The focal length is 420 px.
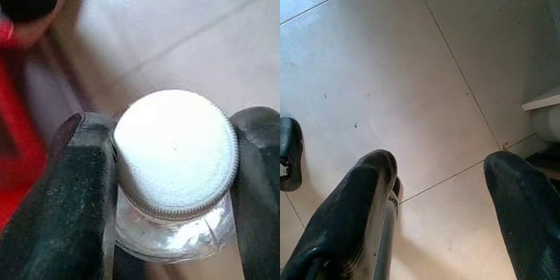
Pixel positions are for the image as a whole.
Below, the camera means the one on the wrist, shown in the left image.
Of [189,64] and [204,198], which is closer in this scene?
[204,198]

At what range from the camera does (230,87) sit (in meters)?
0.67

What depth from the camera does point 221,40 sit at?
2.204 ft

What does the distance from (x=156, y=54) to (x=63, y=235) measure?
0.66m

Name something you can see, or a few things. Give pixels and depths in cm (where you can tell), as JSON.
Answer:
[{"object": "white ribbed cap", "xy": [175, 139], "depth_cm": 8.8}, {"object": "clear bottle", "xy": [174, 231]}]

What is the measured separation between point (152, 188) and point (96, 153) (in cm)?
1.5

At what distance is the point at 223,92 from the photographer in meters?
0.67

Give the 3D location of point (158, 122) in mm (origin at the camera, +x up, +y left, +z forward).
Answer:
(4, -4, 90)

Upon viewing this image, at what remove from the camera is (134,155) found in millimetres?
88

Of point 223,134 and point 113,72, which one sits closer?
point 223,134

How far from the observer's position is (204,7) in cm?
67.8

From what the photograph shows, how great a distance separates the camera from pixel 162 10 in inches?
27.25

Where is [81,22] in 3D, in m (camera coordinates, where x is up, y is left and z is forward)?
(0.207, 0.103, 0.722)

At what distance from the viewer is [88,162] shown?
0.241 ft

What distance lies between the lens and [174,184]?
0.09 m

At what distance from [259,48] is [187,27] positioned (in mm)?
123

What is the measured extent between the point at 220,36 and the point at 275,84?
11.9 cm
